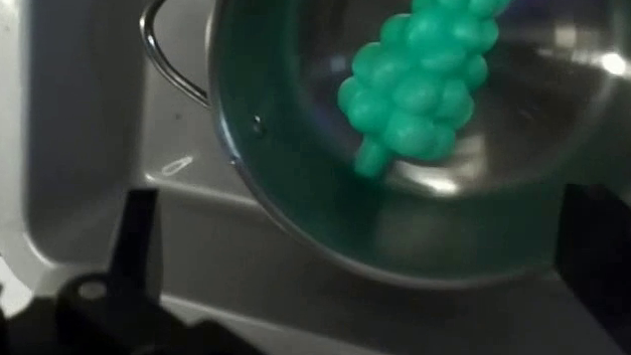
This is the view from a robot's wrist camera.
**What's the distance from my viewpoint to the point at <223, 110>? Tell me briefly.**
Measured from the camera, the point at <223, 110> is 214 mm away.

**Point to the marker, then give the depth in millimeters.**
This image doesn't seem to have a marker in it.

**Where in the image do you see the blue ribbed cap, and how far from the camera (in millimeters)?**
I don't see the blue ribbed cap anywhere in the frame.

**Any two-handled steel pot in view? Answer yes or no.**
yes

